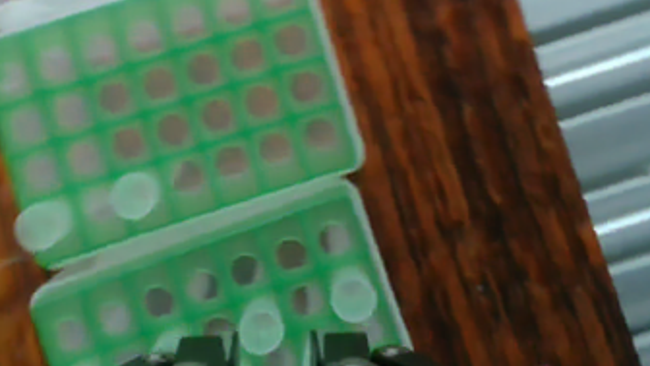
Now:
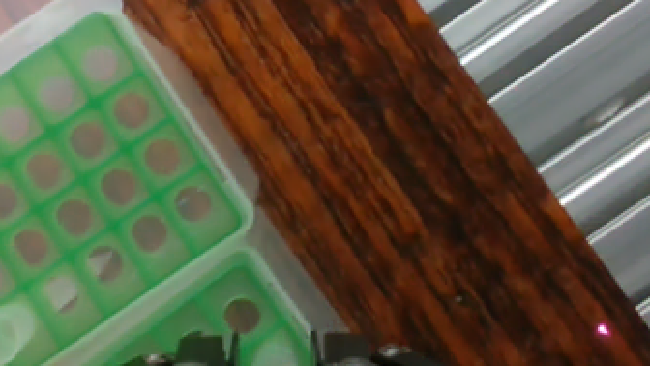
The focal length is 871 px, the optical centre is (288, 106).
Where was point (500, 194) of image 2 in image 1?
[544, 208]
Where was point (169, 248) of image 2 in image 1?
[287, 165]
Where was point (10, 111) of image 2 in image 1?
[188, 11]
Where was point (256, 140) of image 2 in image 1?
hidden
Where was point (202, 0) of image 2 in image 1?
out of view
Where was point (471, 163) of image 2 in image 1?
[526, 175]
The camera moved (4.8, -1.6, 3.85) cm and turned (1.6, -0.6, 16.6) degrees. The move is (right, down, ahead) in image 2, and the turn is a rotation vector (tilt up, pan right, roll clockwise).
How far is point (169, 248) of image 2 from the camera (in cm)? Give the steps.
Same point in image 1: (287, 165)
Lens distortion: small
With the camera's turn undone = (287, 165) rotated by (-1.6, 0.6, -16.6) degrees = (316, 186)
Parallax in x = 316 - 169 = 147 px
Pixels from centre = 316 - 288 = 28 px
Depth = (focal length * move right - pixels from centre * move ahead) / parallax = (871 * 4.8 - 28 * 3.85) / 147 = (4180.8 - 107.8) / 147 = 4073 / 147 = 27.7 cm
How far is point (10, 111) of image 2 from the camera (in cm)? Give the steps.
Same point in image 1: (188, 11)
Lens distortion: small
With the camera's turn undone = (188, 11) rotated by (-1.6, 0.6, -16.6) degrees = (178, 66)
Parallax in x = 178 - 10 = 168 px
Pixels from centre = 178 - 288 = -110 px
Depth = (focal length * move right - pixels from centre * move ahead) / parallax = (871 * 4.8 - (-110) * 3.85) / 168 = (4180.8 - (-423.5)) / 168 = 4604.3 / 168 = 27.4 cm
